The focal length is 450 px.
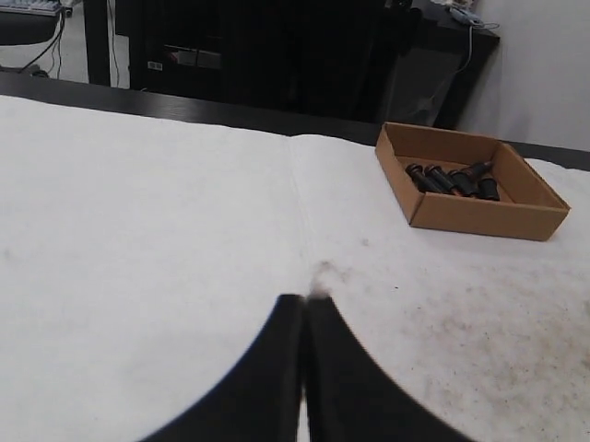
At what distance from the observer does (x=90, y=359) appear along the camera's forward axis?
260 mm

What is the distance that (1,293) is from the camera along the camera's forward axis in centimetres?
28.5

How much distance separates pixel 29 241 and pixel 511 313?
1.199 feet

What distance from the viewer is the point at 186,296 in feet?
1.017

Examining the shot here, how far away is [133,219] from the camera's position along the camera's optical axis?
1.196ft

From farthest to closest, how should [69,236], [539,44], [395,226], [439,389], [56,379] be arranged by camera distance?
[539,44]
[395,226]
[69,236]
[439,389]
[56,379]

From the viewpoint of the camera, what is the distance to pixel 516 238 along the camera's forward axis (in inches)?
17.95

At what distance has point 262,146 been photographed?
0.506 metres

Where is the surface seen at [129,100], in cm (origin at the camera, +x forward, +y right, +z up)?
(54.0, -19.6, 11.8)

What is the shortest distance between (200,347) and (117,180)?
19.3 cm

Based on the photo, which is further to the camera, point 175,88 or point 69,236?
point 175,88

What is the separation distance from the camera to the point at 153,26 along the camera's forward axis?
156.2 cm

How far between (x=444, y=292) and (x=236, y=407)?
0.328 m

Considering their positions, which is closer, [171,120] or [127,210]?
[127,210]

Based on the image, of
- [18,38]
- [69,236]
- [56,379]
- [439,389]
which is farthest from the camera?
[18,38]

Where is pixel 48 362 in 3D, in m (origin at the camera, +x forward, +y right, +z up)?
(0.254, -0.137, -0.089)

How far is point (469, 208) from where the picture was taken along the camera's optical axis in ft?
1.395

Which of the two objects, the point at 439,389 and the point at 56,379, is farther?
the point at 439,389

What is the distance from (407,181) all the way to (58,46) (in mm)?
1504

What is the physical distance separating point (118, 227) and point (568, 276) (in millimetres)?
396

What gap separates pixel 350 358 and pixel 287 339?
0.045 ft

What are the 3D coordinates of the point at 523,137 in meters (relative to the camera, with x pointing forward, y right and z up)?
(1.191, 0.591, 0.165)

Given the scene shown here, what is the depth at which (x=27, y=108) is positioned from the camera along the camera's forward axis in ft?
1.564
